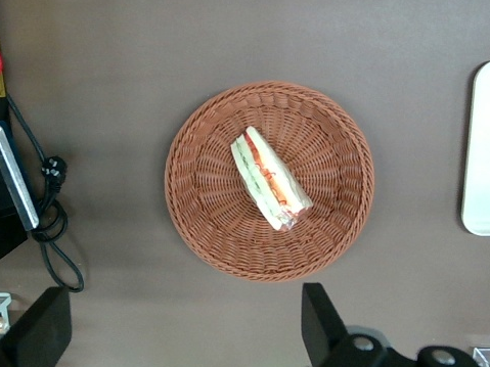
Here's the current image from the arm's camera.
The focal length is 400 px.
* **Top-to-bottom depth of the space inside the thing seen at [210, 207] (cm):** 4.4
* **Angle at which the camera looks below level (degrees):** 74
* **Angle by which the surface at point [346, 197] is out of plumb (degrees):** 34
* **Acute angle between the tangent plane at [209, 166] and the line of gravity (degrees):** 81
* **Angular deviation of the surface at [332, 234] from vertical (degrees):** 35
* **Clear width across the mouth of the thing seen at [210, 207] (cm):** 27.4
